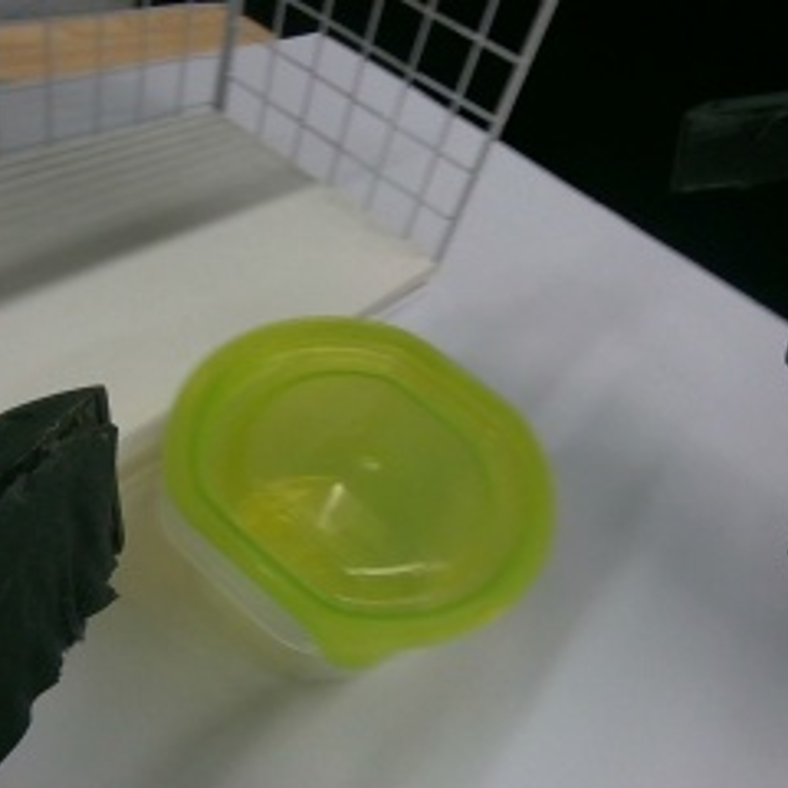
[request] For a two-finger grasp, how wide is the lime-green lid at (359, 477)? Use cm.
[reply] 10.1
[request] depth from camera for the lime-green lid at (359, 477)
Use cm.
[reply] 19.7
